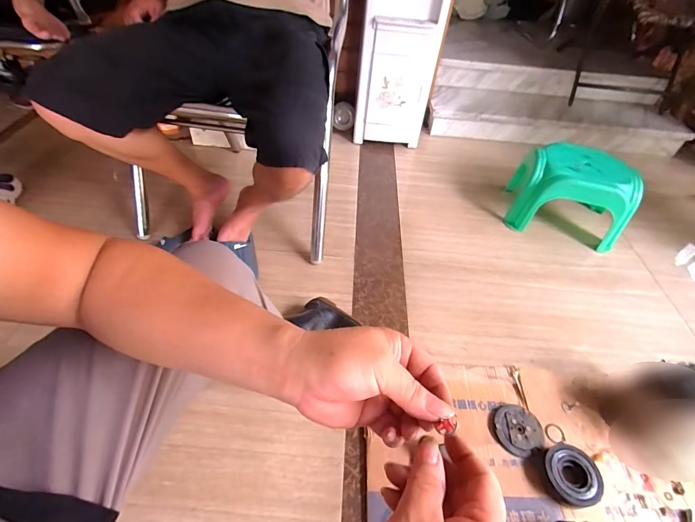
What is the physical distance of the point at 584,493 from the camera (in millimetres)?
662

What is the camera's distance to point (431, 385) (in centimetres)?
27.1

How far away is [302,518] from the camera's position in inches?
25.47

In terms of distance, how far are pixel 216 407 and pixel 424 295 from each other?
608 millimetres

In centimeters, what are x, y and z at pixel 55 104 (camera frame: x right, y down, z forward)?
(-60.4, -32.3, 73.6)

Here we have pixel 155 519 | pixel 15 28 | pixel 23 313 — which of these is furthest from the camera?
pixel 15 28

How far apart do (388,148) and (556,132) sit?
0.852 metres

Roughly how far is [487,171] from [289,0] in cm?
111.0

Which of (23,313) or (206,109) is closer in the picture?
(23,313)

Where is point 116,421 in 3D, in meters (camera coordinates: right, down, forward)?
(-0.232, 0.160, 0.357)

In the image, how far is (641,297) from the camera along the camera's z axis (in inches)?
43.30

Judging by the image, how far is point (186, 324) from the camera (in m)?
0.287

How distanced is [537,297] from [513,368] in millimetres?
302

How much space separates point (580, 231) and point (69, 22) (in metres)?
1.853

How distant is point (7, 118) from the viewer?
5.169 ft

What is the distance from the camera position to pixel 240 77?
0.782 m

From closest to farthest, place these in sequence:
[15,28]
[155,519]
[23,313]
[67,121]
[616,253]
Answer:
[23,313], [155,519], [67,121], [15,28], [616,253]

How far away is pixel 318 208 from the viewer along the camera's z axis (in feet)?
3.133

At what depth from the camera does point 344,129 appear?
63.18 inches

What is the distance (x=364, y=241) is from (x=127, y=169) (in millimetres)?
1036

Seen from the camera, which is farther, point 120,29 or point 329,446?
point 120,29

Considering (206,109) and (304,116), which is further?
(206,109)

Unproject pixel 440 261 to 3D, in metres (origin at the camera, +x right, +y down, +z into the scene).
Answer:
(0.297, 0.002, 1.132)
